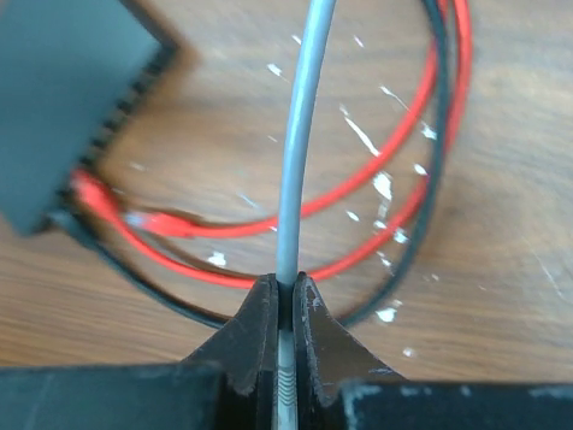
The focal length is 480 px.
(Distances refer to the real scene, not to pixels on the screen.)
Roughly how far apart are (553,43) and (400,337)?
16.0 centimetres

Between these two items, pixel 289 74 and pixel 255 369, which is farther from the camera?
pixel 289 74

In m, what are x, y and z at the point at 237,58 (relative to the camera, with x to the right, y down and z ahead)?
(-0.027, -0.086, 0.262)

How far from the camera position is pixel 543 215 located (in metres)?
0.22

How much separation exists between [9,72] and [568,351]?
34.7cm

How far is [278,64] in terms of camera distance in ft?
0.84

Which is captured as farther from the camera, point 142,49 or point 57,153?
point 57,153

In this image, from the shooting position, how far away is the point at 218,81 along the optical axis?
26.8 centimetres

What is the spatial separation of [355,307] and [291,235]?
0.462 ft

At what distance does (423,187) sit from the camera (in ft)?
0.78

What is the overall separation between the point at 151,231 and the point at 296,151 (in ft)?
0.65

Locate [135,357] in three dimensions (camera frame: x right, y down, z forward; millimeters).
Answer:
(-102, 96, 318)

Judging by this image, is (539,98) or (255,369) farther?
(539,98)

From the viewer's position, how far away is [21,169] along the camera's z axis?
0.29 meters

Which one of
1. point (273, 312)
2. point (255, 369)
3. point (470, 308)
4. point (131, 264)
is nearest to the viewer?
point (255, 369)

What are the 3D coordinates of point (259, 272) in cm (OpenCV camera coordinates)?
(-1.6, 3.4, 27.7)

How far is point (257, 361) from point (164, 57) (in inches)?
8.80

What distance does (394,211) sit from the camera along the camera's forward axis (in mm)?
246

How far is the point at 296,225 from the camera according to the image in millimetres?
132

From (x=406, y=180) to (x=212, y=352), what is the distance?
0.18 m

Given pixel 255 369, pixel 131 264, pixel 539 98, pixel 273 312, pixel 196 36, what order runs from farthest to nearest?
pixel 131 264
pixel 196 36
pixel 539 98
pixel 273 312
pixel 255 369

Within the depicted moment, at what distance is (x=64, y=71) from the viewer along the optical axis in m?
0.27

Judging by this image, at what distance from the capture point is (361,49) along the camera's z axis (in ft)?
0.79
